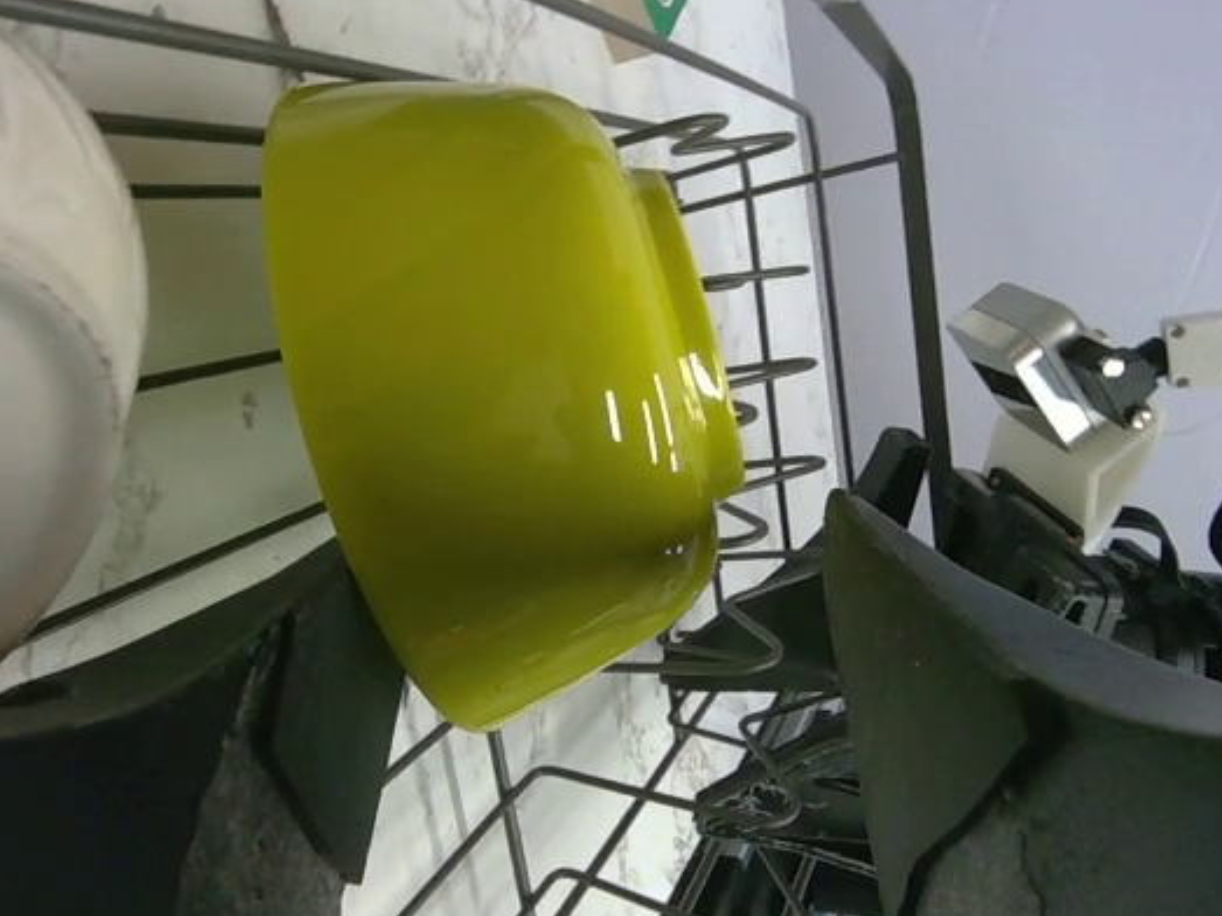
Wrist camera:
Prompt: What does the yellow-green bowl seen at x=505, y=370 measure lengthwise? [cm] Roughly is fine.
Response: Measured end to end, the yellow-green bowl seen at x=505, y=370 is approximately 8 cm.

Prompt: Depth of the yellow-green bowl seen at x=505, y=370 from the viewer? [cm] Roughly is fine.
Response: Seen from the camera, the yellow-green bowl seen at x=505, y=370 lies at a depth of 10 cm.

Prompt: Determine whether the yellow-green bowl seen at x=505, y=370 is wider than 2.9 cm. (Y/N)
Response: Y

